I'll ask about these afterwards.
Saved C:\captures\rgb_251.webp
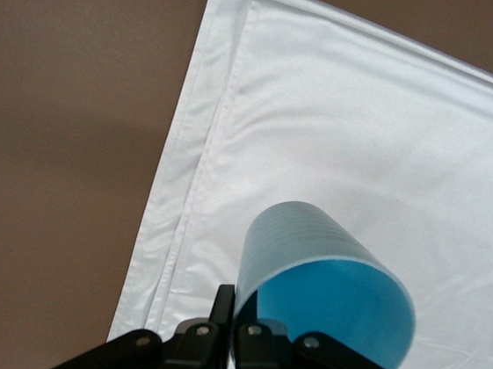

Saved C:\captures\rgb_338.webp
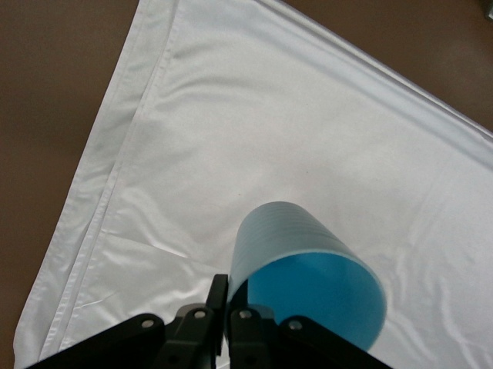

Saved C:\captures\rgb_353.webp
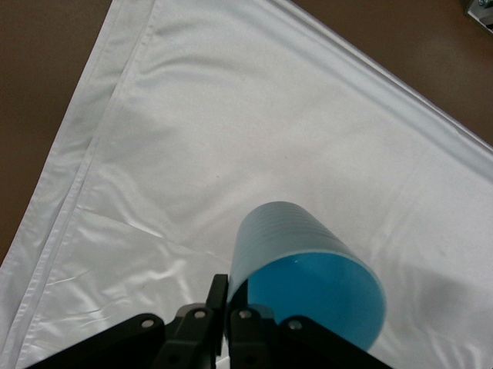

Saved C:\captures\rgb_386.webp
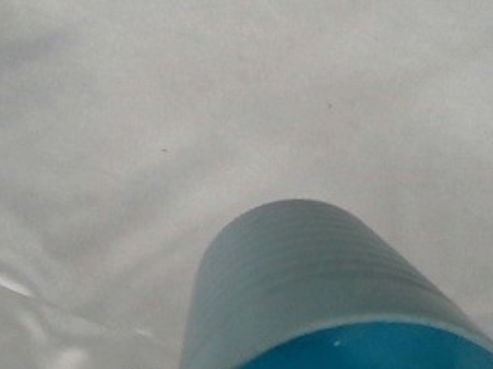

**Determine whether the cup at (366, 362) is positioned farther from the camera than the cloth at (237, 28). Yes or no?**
no

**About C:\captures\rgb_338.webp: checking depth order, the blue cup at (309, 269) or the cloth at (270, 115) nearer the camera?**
blue cup

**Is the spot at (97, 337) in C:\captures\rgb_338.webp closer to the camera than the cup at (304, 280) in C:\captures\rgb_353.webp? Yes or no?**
yes

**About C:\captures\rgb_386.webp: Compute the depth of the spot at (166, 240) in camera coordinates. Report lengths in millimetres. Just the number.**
445

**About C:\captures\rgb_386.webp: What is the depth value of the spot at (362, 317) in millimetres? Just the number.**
133

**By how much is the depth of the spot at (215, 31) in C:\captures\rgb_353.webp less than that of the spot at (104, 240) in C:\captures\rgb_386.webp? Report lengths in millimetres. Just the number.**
67

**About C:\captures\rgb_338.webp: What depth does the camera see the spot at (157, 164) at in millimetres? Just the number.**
402

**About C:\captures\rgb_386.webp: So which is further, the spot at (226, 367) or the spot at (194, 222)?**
spot at (194, 222)

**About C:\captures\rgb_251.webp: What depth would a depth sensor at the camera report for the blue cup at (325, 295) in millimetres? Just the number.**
206

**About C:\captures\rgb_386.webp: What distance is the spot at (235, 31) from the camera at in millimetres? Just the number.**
410

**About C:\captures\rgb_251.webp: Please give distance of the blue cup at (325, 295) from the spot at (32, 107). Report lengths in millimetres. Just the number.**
356

